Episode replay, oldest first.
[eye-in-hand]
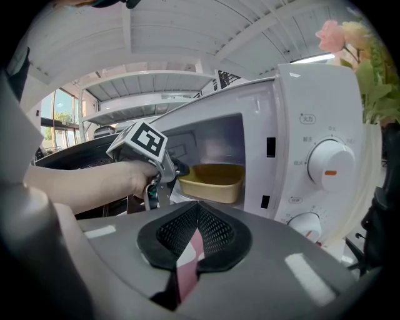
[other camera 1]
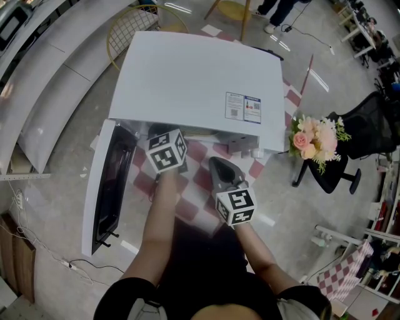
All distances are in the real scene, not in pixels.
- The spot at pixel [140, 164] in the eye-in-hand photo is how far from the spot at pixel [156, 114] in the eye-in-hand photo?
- around 61.8 in
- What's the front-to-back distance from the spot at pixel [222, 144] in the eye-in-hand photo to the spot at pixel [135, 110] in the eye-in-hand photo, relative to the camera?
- around 23.6 in
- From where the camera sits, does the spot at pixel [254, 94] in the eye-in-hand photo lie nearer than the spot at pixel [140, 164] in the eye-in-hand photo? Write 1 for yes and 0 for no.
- 1
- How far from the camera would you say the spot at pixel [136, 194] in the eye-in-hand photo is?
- around 5.5 in
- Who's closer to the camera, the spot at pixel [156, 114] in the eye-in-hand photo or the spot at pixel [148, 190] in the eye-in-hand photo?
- the spot at pixel [148, 190] in the eye-in-hand photo
